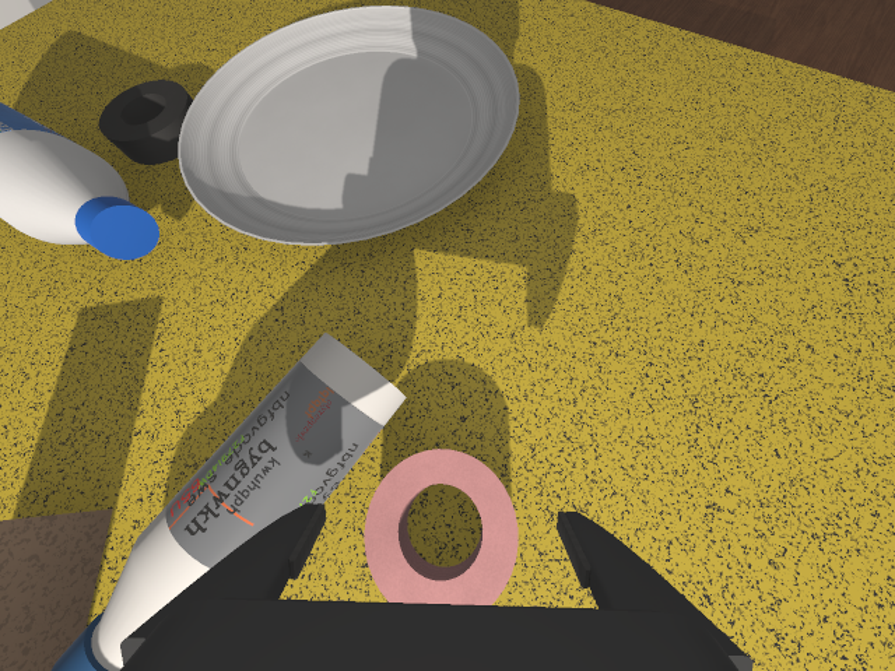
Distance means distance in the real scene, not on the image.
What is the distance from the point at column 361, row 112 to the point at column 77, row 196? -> 169 mm
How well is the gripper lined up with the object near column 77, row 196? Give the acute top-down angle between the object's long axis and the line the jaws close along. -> 30 degrees
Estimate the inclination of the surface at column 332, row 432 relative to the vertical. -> 50 degrees
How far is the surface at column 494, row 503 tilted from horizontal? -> 0 degrees
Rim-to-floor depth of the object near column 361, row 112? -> 14 mm
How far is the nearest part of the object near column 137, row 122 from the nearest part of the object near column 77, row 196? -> 19 mm
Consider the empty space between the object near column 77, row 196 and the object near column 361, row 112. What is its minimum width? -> 24 mm
